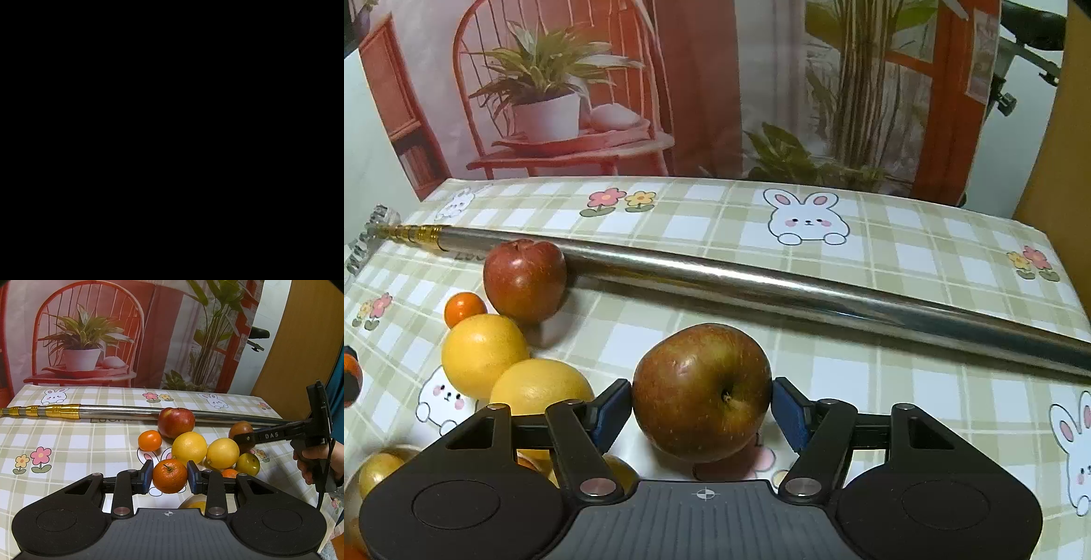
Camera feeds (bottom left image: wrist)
- How far off is the long metal pole at pixel (120, 412) from the greenish fruit at pixel (247, 464) (mm)? Return JSON.
- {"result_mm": 254}
- How wide is the small tangerine at pixel (150, 440), for grasping purposes (mm)? Return JSON.
- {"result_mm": 40}
- Estimate the distance from the camera to the long metal pole at pixel (120, 412). Report lengths in mm. Return JSON.
- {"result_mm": 303}
